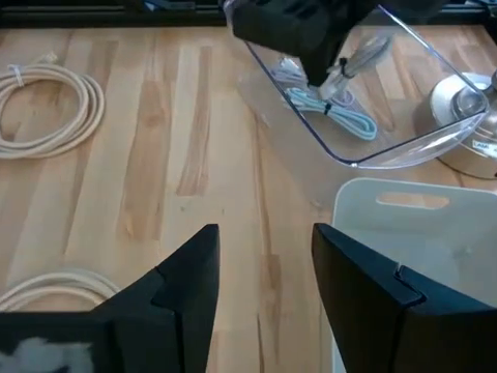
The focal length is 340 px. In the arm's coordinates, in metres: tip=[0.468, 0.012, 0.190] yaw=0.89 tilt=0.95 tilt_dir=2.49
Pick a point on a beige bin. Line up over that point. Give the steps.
Beige bin: at (458, 239)
Where the gripper would land: (262, 342)
Error right in the image ≈ 0.176 m
Error up in the image ≈ 0.081 m
Image right, in the arm's axes = (cos(yaw), sin(yaw)) = (cos(0.89), sin(0.89)) = (0.629, 0.777)
Image up, in the arm's axes = (-sin(yaw), cos(yaw)) = (-0.777, 0.629)
Move = error right × image right + error up × image up = 0.176 × (0.629, 0.777) + 0.081 × (-0.777, 0.629) = (0.048, 0.188) m
Goal = tip + move = (0.468, 0.012) + (0.048, 0.188) = (0.516, 0.200) m
Distance to move = √(0.048² + 0.188²) = 0.194 m
Lined up already (within 0.02 m)? 0.194 ≥ 0.02, so no
